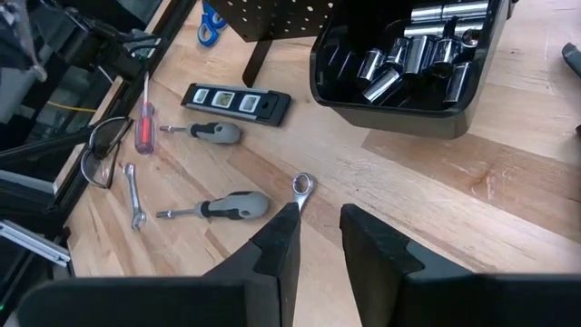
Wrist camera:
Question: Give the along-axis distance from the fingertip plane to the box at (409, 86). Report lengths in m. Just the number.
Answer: 0.12

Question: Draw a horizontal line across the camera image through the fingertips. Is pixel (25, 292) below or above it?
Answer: Below

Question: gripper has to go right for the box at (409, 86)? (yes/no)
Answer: Yes

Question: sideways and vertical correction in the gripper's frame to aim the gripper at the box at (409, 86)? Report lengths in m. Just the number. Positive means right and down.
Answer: 0.07, -0.03

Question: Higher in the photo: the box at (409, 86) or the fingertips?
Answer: The box at (409, 86)

